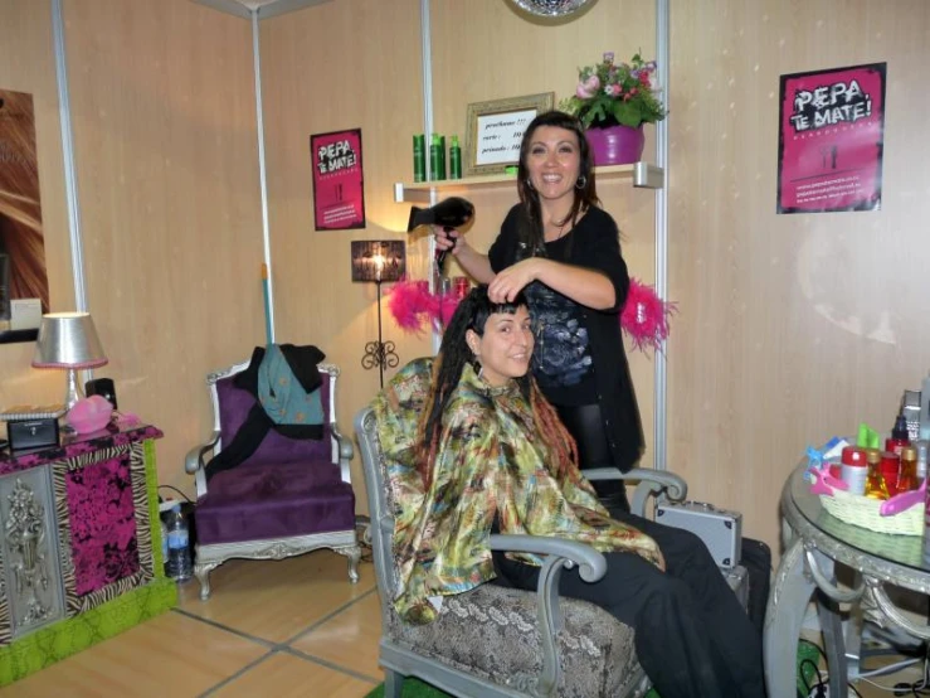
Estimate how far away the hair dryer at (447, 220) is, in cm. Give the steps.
Edges: (473, 205), (438, 270)
True span ≈ 21.5 cm
Apparent span = sqrt((473 - 438)^2 + (270 - 205)^2) = 74 px
Focal length ≈ 730 px
Distance from the camera = focal length * true span / apparent span = 730 * 21.5 / 74 = 212.1 cm
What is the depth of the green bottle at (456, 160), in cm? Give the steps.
Edges: (454, 136), (455, 179)
True span ≈ 18.1 cm
Apparent span = sqrt((455 - 454)^2 + (179 - 136)^2) = 43 px
Distance from the camera = focal length * true span / apparent span = 730 * 18.1 / 43 = 307.3 cm
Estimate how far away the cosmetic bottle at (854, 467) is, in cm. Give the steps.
Edges: (854, 445), (854, 494)
True span ≈ 9.4 cm
Apparent span = 494 - 445 = 49 px
Distance from the camera = focal length * true span / apparent span = 730 * 9.4 / 49 = 140.0 cm
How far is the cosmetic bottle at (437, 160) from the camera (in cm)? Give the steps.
Edges: (437, 133), (438, 180)
True span ≈ 19.6 cm
Apparent span = sqrt((438 - 437)^2 + (180 - 133)^2) = 47 px
Distance from the camera = focal length * true span / apparent span = 730 * 19.6 / 47 = 304.4 cm
